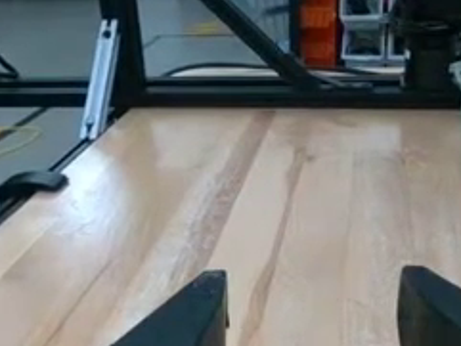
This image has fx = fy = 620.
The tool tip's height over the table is 0.16 m.
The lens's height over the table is 0.23 m.
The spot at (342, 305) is 0.00 m above the table.
